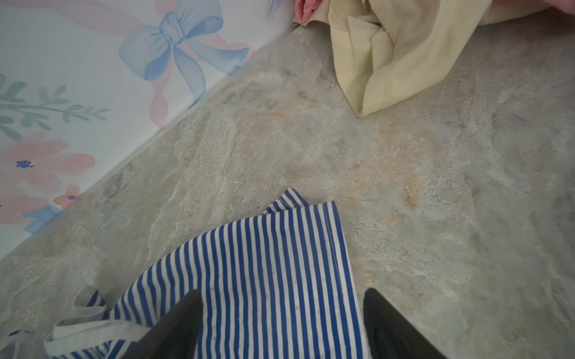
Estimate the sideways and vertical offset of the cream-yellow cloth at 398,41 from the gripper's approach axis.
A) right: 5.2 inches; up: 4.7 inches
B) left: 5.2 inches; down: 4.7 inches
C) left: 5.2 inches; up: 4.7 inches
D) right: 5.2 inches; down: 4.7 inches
A) right: 5.2 inches; up: 4.7 inches
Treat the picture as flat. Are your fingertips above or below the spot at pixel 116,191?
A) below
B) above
A) below
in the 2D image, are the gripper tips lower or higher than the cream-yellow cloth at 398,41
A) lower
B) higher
A) lower
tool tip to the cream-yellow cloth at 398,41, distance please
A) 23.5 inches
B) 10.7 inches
B) 10.7 inches
